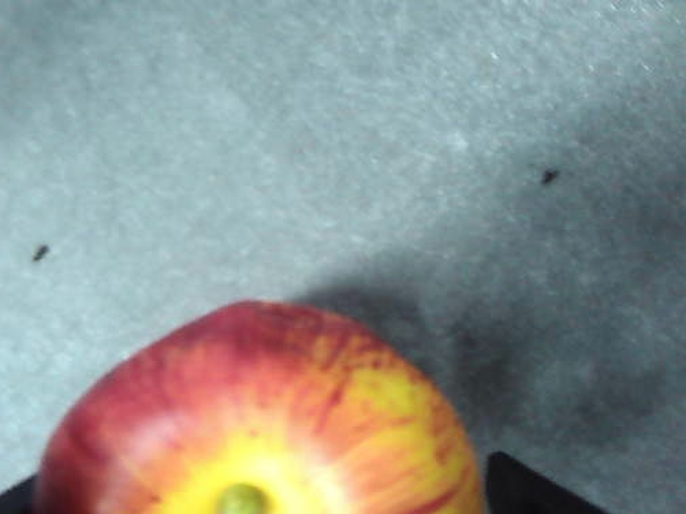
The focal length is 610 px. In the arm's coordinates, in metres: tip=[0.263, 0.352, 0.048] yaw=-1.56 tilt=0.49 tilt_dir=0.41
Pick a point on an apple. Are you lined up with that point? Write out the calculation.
Apple: pixel (261, 488)
Going straight down, the gripper lands at: (287, 474)
Error right in the picture ≈ 0.005 m (as if seen from straight overhead; perspective puts the point's pixel left of the landing spot)
Error up in the picture ≈ 0.005 m (as if seen from straight overhead; perspective puts the point's pixel below the landing spot)
Picture right, in the arm's axes = (cos(yaw), sin(yaw)) = (cos(-1.56), sin(-1.56)) = (0.011, -1.000)
Picture up, in the arm's axes = (-sin(yaw), cos(yaw)) = (1.000, 0.011)
Move = error right · picture right + error up · picture up = 0.005 · (0.011, -1.000) + 0.005 · (1.000, 0.011) = (0.005, -0.005) m
Goal = tip + move = (0.263, 0.352) + (0.005, -0.005) = (0.268, 0.347) m
Distance to move = √(0.005² + (-0.005)²) = 0.007 m
Lined up (within 0.02 m)? 0.007 < 0.02, so yes
